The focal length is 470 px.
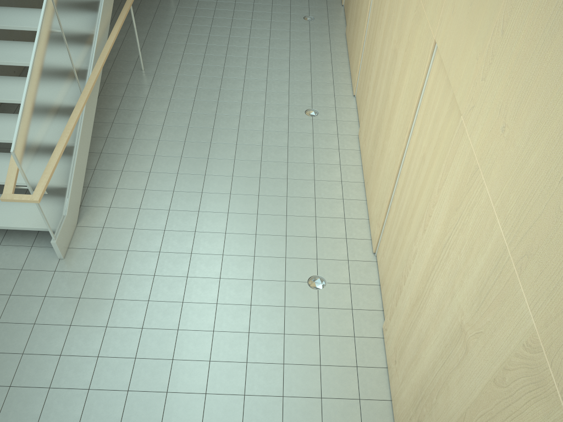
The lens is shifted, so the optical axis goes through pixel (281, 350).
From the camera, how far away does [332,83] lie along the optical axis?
6785 mm

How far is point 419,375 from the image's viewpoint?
3.23 m

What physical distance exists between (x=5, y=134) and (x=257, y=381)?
152 inches

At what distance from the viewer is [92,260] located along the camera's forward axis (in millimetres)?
4675

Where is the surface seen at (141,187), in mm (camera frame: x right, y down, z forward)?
(-1601, -1860, 5324)

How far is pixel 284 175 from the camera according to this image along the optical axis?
18.3ft

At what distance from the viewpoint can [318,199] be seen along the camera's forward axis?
534 centimetres

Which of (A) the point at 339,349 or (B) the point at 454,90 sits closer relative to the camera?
(B) the point at 454,90

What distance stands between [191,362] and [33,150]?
229 cm

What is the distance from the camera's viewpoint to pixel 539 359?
5.91 ft

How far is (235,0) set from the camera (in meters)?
8.23

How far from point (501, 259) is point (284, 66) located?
248 inches

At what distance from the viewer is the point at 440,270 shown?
9.55 ft

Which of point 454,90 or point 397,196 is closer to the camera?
point 454,90

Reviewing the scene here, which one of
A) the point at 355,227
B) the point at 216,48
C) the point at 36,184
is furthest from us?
the point at 216,48

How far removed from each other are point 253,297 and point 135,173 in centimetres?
234

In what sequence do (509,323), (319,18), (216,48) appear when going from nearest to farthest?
(509,323)
(216,48)
(319,18)

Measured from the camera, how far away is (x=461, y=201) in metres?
2.62

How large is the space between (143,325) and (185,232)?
1.26m

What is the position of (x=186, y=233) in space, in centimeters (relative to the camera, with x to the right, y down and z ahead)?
(-100, -124, 495)

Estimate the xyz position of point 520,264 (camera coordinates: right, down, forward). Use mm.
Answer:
(1007, -362, 1963)

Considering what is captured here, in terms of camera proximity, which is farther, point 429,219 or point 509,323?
point 429,219

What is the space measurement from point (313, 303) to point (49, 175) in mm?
2586
